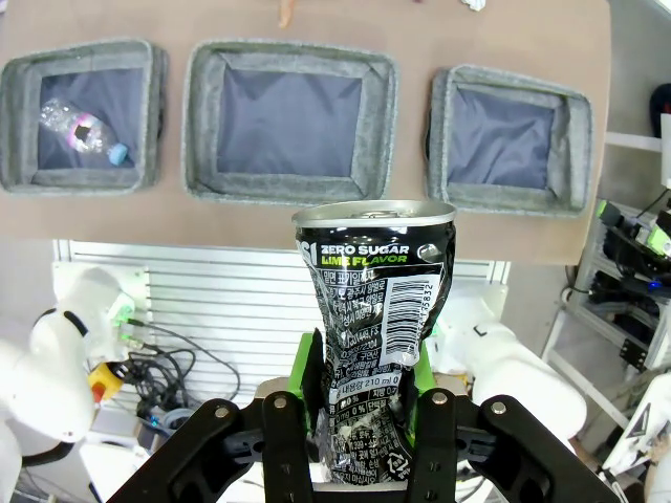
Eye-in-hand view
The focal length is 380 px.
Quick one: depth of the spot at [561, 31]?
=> 21.5 in
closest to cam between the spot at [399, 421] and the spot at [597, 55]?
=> The spot at [399, 421]
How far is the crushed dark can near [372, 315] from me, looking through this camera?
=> 4.4 in
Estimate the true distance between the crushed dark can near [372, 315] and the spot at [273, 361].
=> 30.3 in
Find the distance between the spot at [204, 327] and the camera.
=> 30.8 in
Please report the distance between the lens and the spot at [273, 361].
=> 32.8 in
